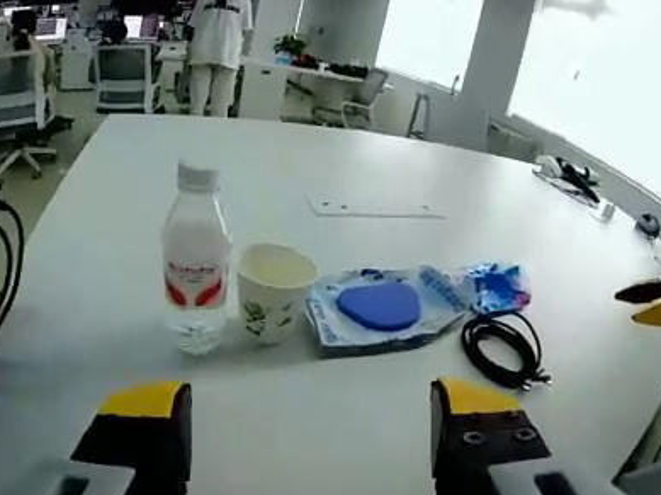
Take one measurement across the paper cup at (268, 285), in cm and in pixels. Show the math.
Actual size ≈ 9.1 cm
Endpoints: (248, 332), (286, 245)
Apparent size = √((286 - 248)² + (332 - 245)²) = 95 px
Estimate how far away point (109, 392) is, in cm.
24.7
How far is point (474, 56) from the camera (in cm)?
295.2
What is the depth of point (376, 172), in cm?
86.1
